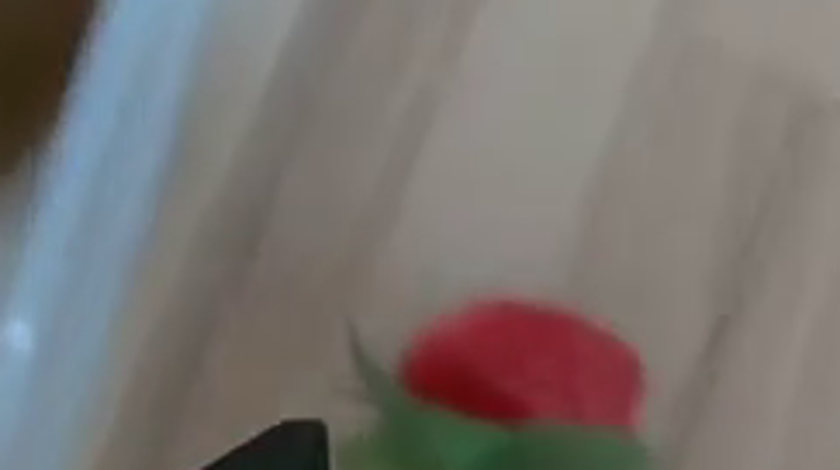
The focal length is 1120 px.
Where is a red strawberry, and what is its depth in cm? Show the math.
Position in the image: (513, 361)
Endpoints: (406, 356), (641, 370)
Span in pixels = sqrt((641 - 406)^2 + (370 - 356)^2) = 235 px
Real span ≈ 3.3 cm
Depth = focal length * real span / span in pixels = 1120 * 3.3 / 235 = 15.7 cm
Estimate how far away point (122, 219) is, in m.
0.145
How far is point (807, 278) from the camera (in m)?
0.167
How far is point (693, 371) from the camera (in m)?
0.162
